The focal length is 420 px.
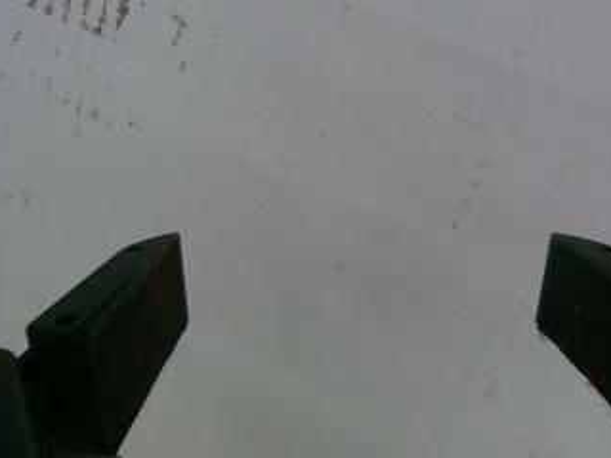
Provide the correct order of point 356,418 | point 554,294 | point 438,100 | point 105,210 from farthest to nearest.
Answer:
point 105,210 → point 356,418 → point 438,100 → point 554,294

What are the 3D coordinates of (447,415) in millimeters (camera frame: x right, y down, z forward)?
(73, 95, 209)

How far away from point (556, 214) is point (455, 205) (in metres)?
0.045

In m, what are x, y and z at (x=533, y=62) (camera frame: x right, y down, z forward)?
(0.101, -0.074, 0.179)

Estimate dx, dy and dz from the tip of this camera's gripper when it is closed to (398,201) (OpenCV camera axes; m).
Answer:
(0.032, -0.020, 0.089)

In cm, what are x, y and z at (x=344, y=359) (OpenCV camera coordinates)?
(2.1, 6.9, 21.9)

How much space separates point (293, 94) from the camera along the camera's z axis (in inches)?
8.18

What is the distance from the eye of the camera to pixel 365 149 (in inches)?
7.97

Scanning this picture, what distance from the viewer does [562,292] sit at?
85 millimetres

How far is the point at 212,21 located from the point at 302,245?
123mm

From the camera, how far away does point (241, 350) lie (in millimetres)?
233

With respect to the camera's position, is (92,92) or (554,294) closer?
(554,294)

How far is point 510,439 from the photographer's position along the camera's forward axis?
0.664ft

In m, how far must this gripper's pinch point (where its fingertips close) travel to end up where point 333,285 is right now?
0.105

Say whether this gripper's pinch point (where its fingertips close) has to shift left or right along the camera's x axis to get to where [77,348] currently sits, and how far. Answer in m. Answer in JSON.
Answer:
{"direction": "left", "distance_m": 0.046}

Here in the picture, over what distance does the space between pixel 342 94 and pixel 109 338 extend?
166 mm

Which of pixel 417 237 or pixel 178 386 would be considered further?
pixel 178 386

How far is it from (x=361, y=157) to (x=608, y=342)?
0.145m

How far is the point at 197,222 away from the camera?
0.230 metres

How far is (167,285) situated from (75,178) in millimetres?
193

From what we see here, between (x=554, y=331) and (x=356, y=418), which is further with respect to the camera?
(x=356, y=418)

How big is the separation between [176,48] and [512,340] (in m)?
0.226

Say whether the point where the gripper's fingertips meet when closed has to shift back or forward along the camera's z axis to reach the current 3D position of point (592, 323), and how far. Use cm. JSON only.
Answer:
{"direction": "back", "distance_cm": 3.6}

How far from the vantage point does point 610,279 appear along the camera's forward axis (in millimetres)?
71

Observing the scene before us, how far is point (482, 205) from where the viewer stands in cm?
19.2

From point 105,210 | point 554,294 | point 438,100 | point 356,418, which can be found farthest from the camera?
point 105,210

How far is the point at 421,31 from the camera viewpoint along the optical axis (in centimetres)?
18.9
